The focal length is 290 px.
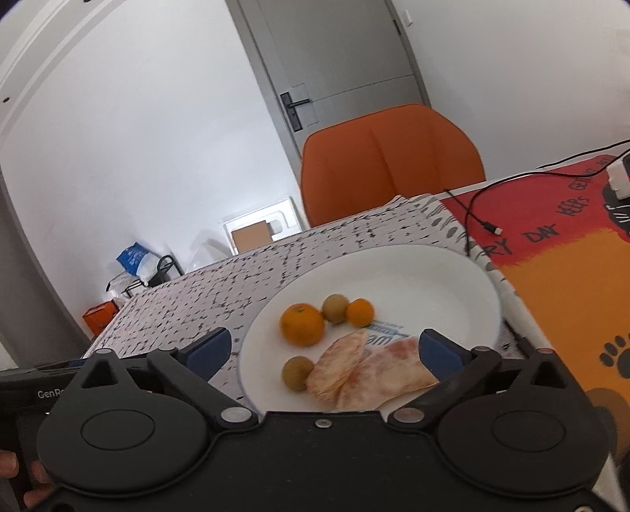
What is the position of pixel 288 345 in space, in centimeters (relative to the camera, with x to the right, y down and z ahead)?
(-3.2, 7.7, 25.7)

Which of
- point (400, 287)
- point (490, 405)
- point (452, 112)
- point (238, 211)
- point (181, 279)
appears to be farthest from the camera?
point (238, 211)

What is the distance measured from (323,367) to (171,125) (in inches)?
72.17

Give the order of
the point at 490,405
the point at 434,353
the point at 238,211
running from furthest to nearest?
the point at 238,211
the point at 434,353
the point at 490,405

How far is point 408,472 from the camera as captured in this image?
0.04 meters

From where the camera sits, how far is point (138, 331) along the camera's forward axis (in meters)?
0.41

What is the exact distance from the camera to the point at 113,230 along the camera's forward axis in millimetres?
1788

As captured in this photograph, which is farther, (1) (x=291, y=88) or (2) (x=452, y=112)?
(1) (x=291, y=88)

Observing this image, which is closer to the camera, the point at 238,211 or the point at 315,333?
the point at 315,333

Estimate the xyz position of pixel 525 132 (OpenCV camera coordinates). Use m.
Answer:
(0.672, -0.427, 0.745)

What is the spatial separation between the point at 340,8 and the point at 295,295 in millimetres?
1714

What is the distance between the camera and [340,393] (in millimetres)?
183

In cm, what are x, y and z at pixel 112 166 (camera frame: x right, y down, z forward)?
(-146.0, -65.0, 157.8)

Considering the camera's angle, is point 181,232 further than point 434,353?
Yes

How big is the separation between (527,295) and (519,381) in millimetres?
205

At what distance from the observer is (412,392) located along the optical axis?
0.561 feet

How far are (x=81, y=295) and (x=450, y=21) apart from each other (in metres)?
3.28

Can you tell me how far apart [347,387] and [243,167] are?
1.66 meters

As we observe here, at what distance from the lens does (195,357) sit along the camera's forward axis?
9.7 centimetres

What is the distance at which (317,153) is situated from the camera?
701mm

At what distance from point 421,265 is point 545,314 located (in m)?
0.13

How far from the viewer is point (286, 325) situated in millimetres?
249

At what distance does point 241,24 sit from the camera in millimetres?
1222
